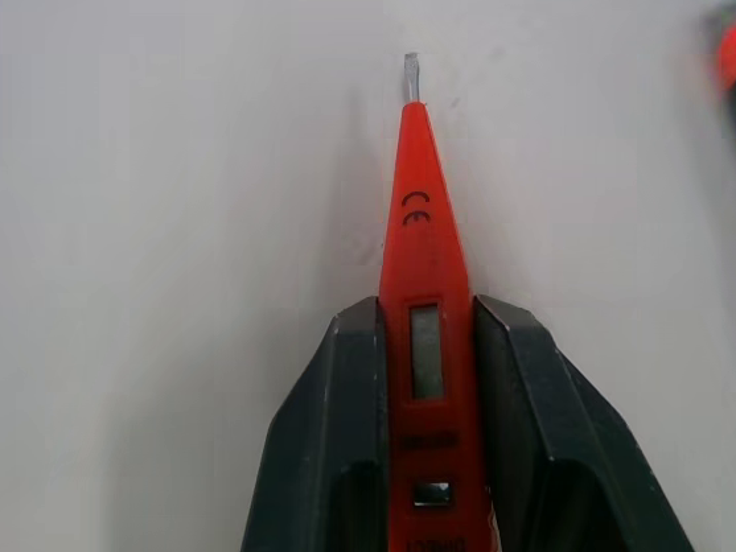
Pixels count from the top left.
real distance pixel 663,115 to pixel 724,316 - 0.05 m
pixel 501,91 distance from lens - 0.12 m
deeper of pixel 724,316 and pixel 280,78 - Pixel 280,78
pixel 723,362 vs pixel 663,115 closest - Pixel 723,362
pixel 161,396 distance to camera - 0.10 m
